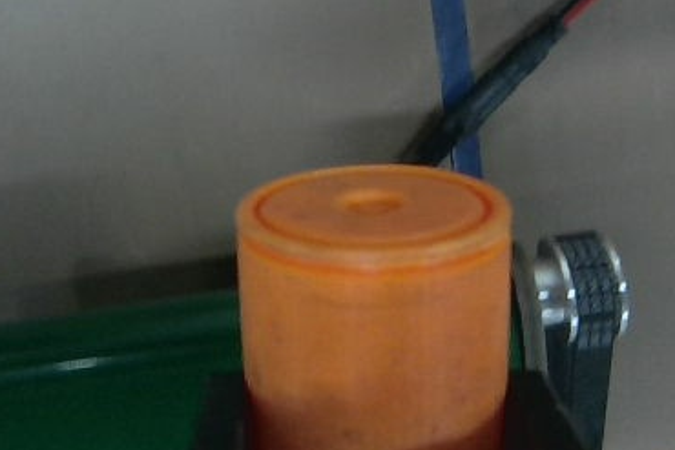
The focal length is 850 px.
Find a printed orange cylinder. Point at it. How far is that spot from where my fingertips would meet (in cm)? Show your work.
Where the fingertips would meet: at (371, 419), depth ~ 16.0 cm
Printed orange cylinder: at (376, 272), depth ~ 12.5 cm
Ahead = object depth - fingertip depth = 12.5 - 16.0 = -3.5 cm
Right of the fingertips ~ -0.2 cm
Down from the fingertips ~ -3.4 cm
Straight-line distance = sqrt(ahead**2 + right**2 + down**2) = sqrt((-3.5)**2 + (-0.2)**2 + (-3.4)**2) = 4.9 cm
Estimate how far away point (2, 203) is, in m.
0.27
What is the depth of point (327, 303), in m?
0.13
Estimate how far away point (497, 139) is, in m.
0.27
